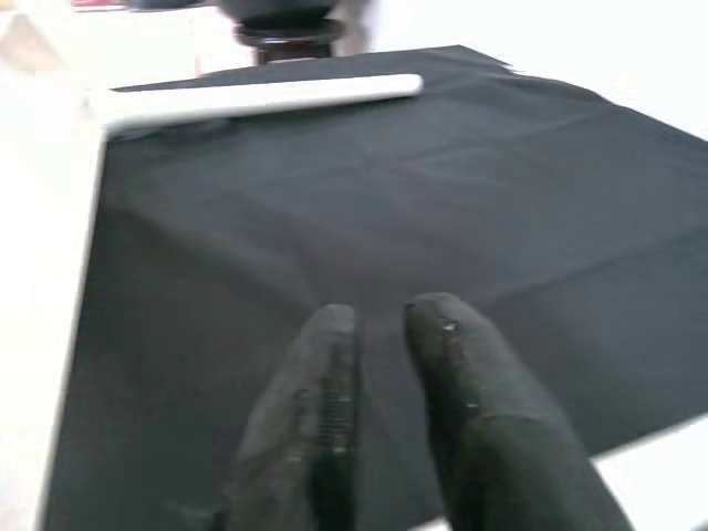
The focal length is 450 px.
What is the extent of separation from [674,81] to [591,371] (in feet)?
1.426

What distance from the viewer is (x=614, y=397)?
0.787ft

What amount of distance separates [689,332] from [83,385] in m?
0.351

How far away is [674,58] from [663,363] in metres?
0.421

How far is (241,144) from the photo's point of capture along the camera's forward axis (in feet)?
1.587

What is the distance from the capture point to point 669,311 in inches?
11.40

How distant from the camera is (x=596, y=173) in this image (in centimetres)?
43.3

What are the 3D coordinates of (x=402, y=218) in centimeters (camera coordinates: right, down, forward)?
(3.4, -3.8, 37.3)

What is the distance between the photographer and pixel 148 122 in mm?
466

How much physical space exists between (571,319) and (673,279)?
0.301 ft

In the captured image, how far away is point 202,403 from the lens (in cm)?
23.6

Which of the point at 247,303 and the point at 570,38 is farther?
the point at 570,38

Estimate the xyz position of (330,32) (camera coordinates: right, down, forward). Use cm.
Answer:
(-7.2, -54.1, 106.0)

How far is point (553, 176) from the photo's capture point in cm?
42.8

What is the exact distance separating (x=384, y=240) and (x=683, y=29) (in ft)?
1.412

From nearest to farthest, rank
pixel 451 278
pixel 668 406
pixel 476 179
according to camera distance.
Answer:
pixel 668 406
pixel 451 278
pixel 476 179

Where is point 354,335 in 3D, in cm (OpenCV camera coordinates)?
(-0.1, 1.2, 7.8)

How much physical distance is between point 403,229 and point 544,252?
10.7cm

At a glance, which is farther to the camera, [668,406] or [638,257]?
[638,257]

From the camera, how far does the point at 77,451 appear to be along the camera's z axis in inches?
8.44

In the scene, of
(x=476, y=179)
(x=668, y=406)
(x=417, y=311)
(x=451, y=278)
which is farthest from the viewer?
(x=476, y=179)

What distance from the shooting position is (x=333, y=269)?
0.322 metres
